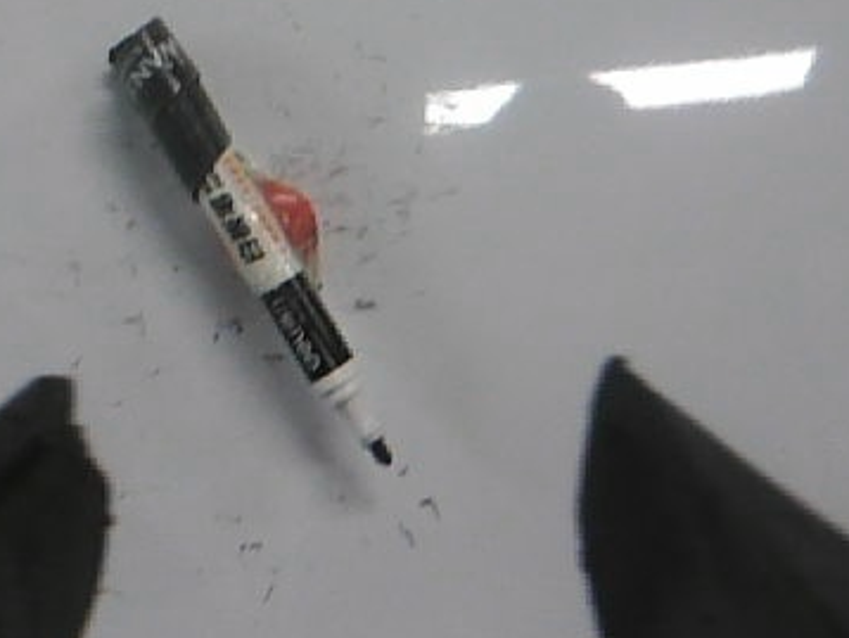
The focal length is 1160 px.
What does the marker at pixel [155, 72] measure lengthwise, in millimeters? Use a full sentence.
End to end, the marker at pixel [155, 72] spans about 132 millimeters.
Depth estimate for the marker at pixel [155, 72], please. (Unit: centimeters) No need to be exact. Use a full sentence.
The estimated depth of the marker at pixel [155, 72] from the camera is 32 centimeters.
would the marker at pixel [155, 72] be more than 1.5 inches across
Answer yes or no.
No.
